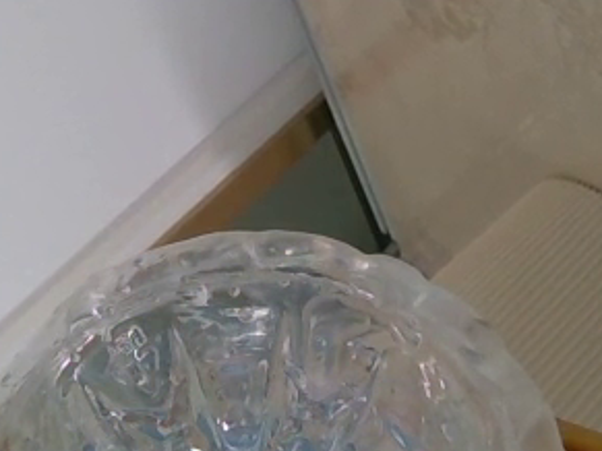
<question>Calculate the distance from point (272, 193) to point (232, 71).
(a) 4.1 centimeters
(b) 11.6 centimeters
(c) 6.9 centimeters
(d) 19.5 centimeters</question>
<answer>(d)</answer>
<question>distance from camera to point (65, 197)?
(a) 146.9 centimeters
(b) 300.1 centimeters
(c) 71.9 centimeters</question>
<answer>(c)</answer>
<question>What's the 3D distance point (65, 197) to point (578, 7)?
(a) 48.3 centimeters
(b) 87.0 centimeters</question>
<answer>(a)</answer>
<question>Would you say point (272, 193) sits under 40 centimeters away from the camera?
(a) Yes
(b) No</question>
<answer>(b)</answer>
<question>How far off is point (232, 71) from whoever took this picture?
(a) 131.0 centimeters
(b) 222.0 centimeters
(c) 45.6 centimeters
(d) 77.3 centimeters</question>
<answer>(d)</answer>
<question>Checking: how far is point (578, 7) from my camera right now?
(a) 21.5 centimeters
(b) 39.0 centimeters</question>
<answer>(b)</answer>
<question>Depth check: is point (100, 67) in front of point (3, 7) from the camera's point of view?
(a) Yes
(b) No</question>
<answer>(b)</answer>
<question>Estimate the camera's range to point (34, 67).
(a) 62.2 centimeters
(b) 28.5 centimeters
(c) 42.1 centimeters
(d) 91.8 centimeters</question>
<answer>(a)</answer>
